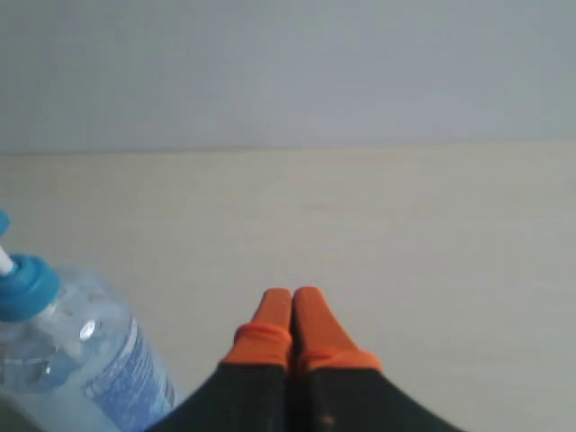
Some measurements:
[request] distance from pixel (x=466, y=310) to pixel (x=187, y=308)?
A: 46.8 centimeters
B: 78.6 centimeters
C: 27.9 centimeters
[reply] C
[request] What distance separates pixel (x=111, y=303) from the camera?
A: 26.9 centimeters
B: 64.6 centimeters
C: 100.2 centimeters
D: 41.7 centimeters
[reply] A
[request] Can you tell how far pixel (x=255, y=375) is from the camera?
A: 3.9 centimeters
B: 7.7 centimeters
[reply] B
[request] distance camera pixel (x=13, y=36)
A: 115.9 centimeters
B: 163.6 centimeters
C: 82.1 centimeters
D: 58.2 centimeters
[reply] D
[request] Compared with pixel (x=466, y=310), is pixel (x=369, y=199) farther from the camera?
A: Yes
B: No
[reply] A
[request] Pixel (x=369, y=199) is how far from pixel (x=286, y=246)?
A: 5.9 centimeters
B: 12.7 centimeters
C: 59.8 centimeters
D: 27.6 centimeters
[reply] B
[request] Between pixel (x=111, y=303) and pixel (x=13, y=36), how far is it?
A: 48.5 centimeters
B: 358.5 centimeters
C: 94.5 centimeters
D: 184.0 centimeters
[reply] A
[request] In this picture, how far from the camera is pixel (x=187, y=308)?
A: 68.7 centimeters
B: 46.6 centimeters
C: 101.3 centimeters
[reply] B
